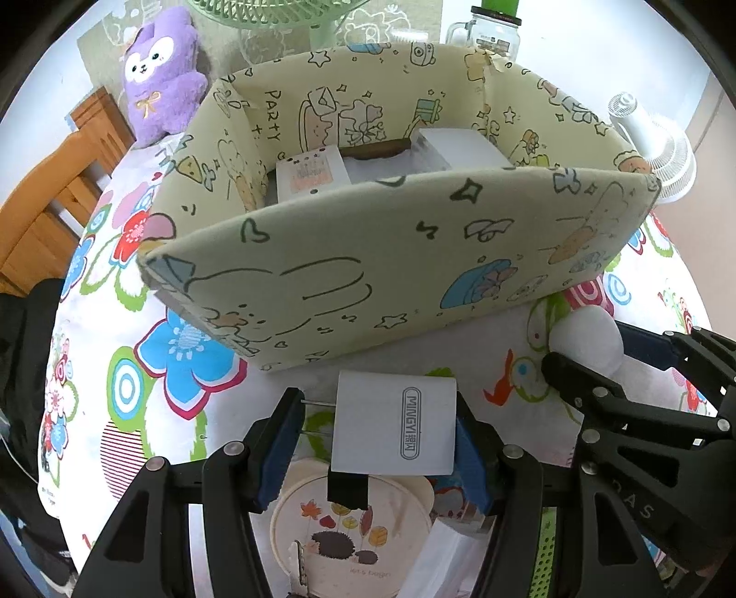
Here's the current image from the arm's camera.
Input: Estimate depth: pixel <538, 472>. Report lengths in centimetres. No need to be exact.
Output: 6 centimetres.
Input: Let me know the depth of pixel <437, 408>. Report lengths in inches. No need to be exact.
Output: 4 inches.
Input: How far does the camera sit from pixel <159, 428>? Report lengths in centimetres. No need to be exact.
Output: 12 centimetres.
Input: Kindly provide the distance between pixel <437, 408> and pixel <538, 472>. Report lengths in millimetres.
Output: 46 millimetres.
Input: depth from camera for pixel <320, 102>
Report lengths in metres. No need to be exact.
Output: 0.13 metres.
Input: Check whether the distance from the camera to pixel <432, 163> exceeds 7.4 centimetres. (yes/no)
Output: Yes.
